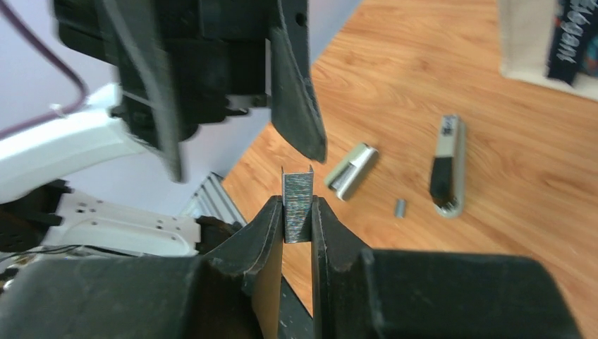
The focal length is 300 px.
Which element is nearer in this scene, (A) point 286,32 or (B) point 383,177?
(A) point 286,32

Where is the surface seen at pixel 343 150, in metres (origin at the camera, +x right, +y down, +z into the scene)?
(0.092, -0.033, 0.588)

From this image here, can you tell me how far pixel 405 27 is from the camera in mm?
627

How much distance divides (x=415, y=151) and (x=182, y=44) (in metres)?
0.421

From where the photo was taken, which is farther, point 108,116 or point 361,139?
point 361,139

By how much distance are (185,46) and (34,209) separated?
325 millimetres

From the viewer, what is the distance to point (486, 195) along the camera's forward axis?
40.4 cm

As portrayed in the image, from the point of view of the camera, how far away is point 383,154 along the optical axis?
20.89 inches

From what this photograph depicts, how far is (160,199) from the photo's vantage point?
0.796m

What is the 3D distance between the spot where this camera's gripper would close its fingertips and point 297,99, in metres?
0.053

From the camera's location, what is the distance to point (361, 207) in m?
0.512

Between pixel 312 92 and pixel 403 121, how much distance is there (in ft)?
1.407

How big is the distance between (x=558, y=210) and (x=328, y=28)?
64.0 centimetres

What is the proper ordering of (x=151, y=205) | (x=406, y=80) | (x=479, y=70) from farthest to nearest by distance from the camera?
1. (x=151, y=205)
2. (x=406, y=80)
3. (x=479, y=70)

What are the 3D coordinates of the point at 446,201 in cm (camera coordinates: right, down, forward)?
(19.3, 4.3, 38.8)

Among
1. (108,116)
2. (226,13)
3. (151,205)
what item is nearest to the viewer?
(226,13)

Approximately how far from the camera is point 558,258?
0.334m

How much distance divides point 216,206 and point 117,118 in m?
0.509

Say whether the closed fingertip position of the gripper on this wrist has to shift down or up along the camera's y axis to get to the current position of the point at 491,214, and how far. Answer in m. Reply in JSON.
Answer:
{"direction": "down", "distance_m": 0.043}

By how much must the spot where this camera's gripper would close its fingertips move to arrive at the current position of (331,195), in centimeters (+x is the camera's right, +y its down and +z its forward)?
(7.2, 3.3, 41.2)

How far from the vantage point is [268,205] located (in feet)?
0.418

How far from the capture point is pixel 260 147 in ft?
2.473

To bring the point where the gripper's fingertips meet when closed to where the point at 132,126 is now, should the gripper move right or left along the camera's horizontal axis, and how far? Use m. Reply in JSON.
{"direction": "left", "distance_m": 0.084}

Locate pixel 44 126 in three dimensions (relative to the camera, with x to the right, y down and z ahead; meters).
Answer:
(-0.239, -0.040, 0.285)

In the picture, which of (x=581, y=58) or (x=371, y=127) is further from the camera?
(x=371, y=127)

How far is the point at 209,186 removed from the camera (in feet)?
2.665

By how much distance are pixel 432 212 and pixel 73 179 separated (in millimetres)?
729
